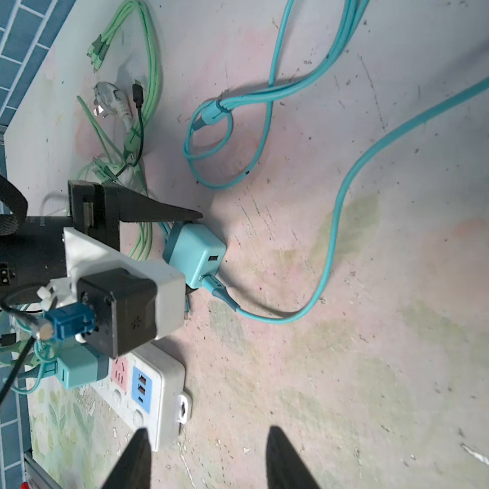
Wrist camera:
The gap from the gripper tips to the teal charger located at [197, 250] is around 0.159 m.
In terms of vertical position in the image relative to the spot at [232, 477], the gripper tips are further up.
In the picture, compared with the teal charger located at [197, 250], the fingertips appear lower.
